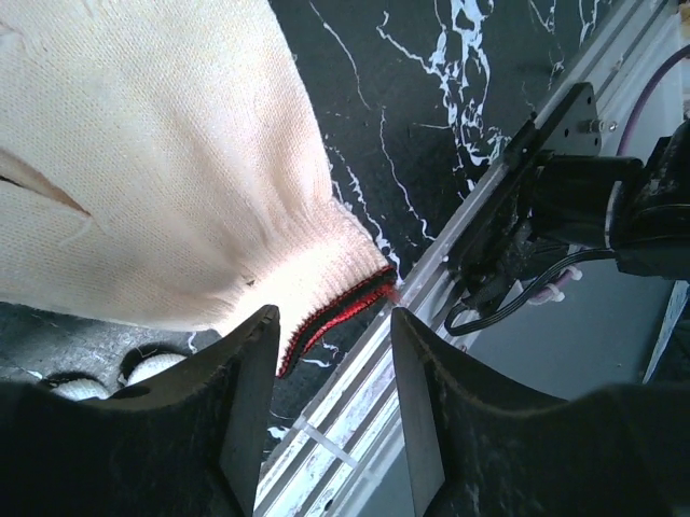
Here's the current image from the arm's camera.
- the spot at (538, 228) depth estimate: 29.9 cm
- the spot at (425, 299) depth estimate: 27.3 cm
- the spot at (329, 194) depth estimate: 17.7 cm
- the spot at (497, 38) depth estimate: 25.9 cm
